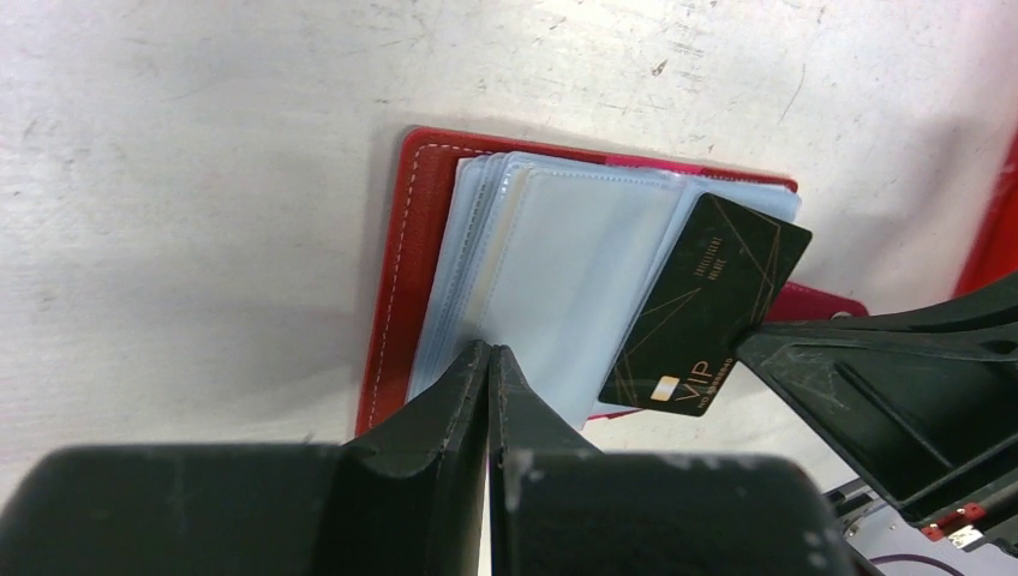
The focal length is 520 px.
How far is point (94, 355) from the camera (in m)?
0.11
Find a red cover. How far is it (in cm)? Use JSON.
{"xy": [436, 147], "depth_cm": 12.4}
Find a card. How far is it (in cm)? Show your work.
Location: (736, 251)
Opposite edges: (655, 409), (757, 212)
Size in the image = √((757 − 655)² + (409 − 212)²) = 222 px
Physical size ≈ 8.4 cm
Depth = focal length × physical size / size in the image = 520 × 8.4 / 222 = 19.7 cm
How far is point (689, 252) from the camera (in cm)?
17.6
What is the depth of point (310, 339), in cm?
13.4
